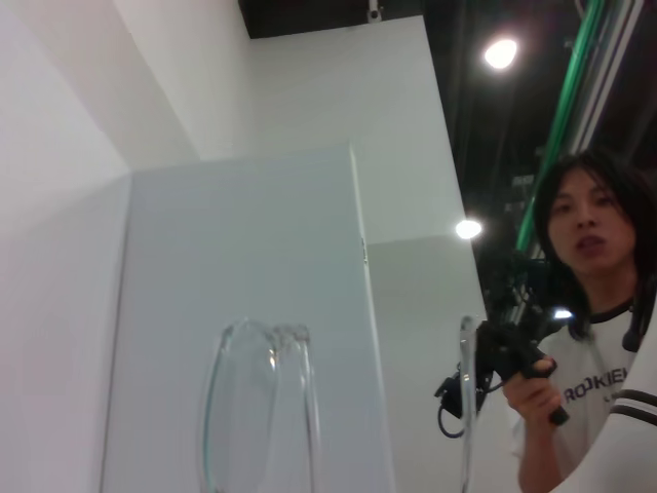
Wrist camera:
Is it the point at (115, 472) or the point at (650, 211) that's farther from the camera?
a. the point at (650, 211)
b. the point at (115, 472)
a. the point at (650, 211)
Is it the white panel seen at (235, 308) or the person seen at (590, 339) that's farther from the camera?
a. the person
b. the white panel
a. the person
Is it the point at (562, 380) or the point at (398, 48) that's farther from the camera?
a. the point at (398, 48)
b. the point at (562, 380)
a. the point at (398, 48)
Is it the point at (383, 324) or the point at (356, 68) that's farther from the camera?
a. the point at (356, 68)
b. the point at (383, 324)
a. the point at (356, 68)
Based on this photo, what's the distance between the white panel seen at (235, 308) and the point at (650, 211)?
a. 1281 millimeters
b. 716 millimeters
b. 716 millimeters
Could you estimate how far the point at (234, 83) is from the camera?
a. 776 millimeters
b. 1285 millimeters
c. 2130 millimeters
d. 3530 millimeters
c. 2130 millimeters
